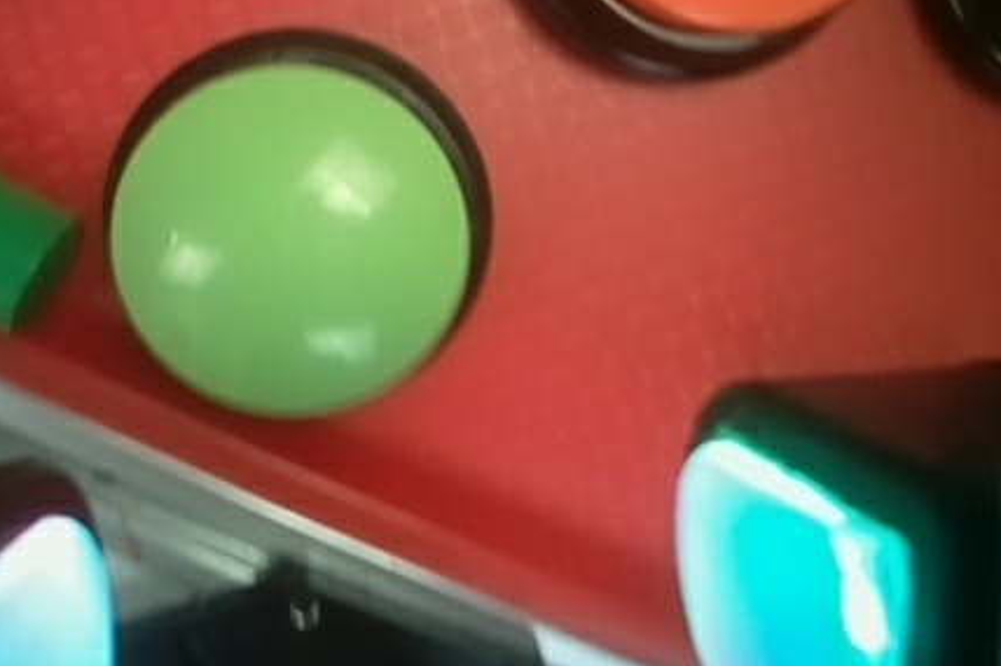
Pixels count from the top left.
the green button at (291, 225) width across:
6.9 centimeters
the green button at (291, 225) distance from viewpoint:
14.6 centimeters
